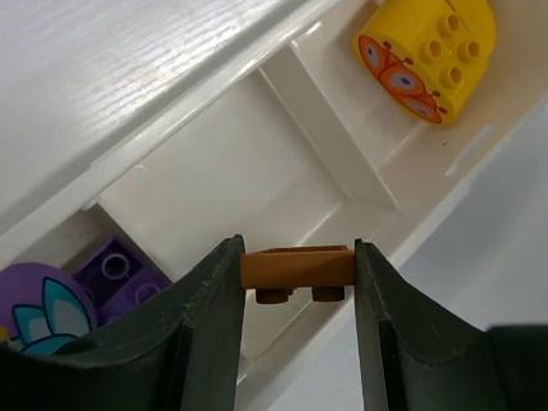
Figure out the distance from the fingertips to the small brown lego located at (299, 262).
1.4 centimeters
